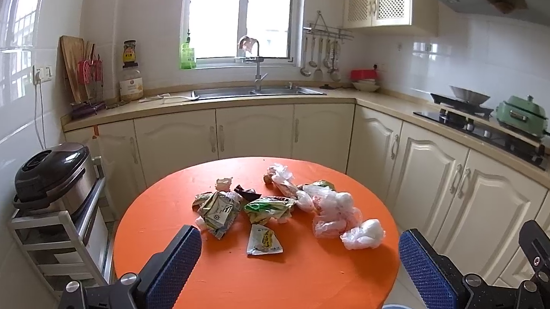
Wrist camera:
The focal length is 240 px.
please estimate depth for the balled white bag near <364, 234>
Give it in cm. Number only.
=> 37.1
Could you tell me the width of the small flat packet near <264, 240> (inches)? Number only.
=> 2.0
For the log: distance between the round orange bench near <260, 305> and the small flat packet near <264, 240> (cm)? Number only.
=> 12.4
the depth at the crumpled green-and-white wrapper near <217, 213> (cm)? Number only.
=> 39.5
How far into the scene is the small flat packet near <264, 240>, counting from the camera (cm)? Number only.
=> 37.9
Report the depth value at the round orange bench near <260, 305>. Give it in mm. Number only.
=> 270
